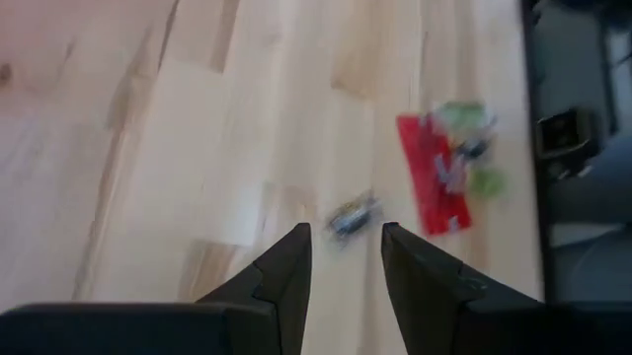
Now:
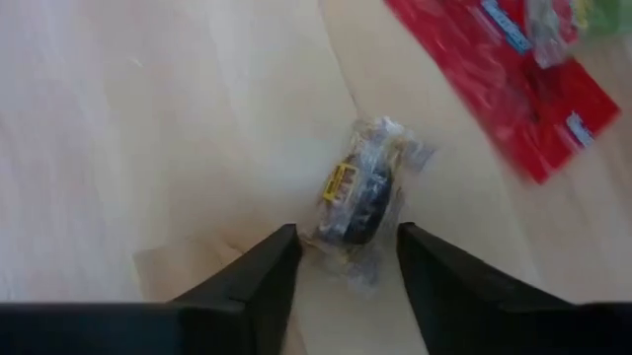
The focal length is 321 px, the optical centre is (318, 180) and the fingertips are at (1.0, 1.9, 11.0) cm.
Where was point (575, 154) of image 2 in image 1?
[448, 231]
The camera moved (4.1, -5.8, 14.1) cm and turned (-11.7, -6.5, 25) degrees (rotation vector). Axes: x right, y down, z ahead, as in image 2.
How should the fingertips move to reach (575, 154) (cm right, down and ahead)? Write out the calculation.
Match in image 1: (448, 231)
Lens distortion: small
Without the rotation = (448, 231) rotated by (11.7, 6.5, -25) degrees = (488, 96)
Disparity in x = 488 - 575 = -87 px
Pixels from centre = 488 - 318 = 170 px
Depth = (focal length · move right - pixels from centre · move ahead) / disparity = (321 · 4.1 - 170 · 14.1) / (-87) = (1316.1 - 2397) / (-87) = -1080.9 / (-87) = 12.4 cm
Right of the camera = (x - centre x) · depth / focal length = (575 - 318) · 12.4 / 321 = 9.9 cm
Down from the camera = (y - centre y) · depth / focal length = (154 - 180) · 12.4 / 321 = -1.0 cm
From the fingertips = (right, down, depth) - fingertips = (9.9, -1.0, 12.4) - (1.0, 1.9, 11.0) = (8.9, -2.9, 1.4) cm
Between the fingers? no
